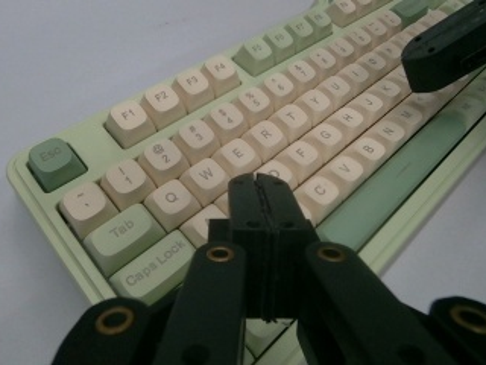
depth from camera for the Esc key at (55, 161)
about 136 mm
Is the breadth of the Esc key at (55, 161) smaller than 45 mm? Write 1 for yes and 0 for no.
1
